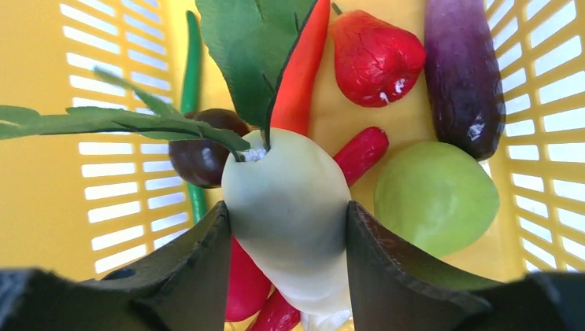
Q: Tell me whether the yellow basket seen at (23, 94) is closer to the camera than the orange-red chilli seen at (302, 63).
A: yes
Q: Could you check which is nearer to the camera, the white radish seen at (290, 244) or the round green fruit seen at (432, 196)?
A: the white radish
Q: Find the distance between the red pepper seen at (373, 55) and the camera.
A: 21.2 centimetres
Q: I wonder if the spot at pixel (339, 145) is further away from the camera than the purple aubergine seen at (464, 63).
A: yes
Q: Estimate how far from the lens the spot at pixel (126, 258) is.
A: 23.8 centimetres
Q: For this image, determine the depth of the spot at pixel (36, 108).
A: 20.0 centimetres
